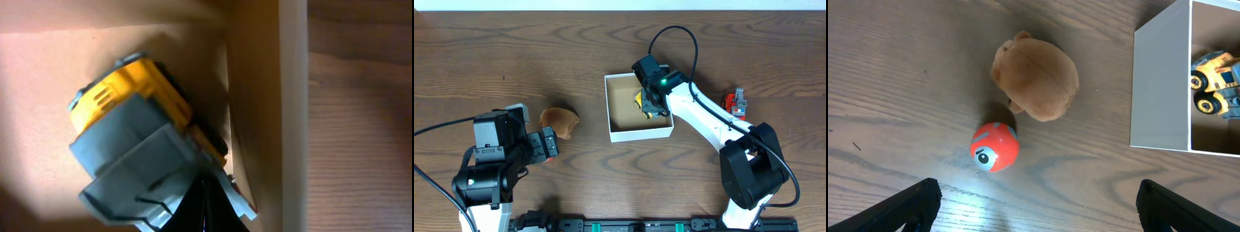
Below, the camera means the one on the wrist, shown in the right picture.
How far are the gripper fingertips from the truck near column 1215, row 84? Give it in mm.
roughly 344mm
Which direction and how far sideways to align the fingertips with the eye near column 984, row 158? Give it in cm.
left by 5.6cm
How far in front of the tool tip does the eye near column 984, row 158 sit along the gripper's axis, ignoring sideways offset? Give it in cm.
roughly 11.5cm
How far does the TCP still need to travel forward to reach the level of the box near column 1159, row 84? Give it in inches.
roughly 7.5in
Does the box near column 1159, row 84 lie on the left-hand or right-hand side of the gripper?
right
